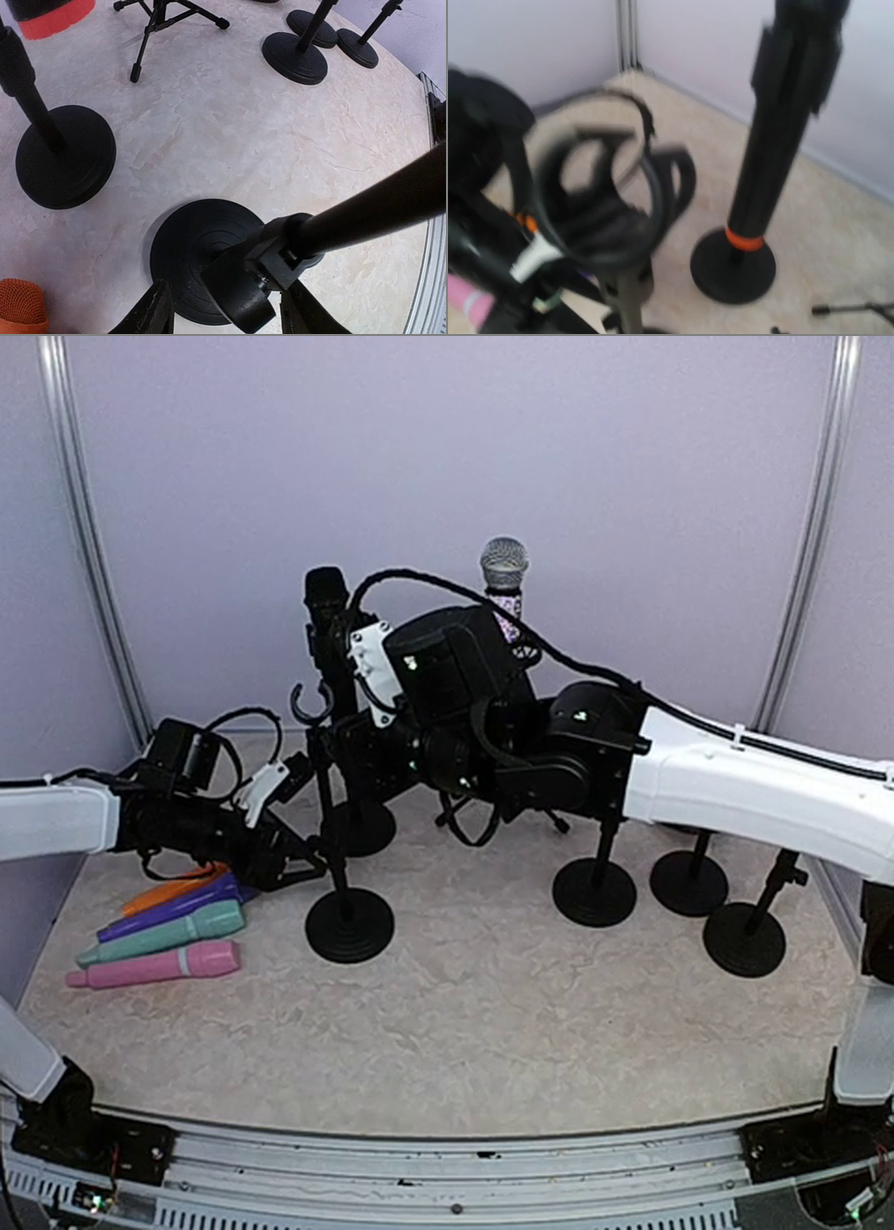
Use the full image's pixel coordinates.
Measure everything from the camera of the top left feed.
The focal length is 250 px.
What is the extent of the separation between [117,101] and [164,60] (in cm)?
8.7

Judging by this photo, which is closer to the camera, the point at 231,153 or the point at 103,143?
the point at 103,143

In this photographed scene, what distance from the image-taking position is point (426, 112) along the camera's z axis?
1.431ft

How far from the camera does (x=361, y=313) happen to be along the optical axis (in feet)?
0.70

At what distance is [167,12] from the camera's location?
0.34m

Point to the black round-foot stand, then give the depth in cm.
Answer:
(195,249), 19.8 cm

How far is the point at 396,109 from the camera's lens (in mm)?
390

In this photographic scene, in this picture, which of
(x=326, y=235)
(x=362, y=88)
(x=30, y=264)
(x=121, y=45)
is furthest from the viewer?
(x=362, y=88)

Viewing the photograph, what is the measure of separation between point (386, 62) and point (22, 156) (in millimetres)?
707

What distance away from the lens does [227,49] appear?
33.1cm

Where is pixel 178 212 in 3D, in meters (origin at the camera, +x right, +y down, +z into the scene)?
(-0.039, 0.039, 0.210)

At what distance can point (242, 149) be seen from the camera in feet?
0.86

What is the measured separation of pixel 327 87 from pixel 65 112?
1.179ft

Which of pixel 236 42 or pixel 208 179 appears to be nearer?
pixel 208 179

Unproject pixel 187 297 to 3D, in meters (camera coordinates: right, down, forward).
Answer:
(-0.029, 0.106, 0.181)

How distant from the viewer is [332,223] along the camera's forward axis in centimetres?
6.7

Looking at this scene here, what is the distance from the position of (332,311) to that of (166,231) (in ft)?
0.62

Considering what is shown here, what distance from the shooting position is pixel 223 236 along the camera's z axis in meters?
0.21
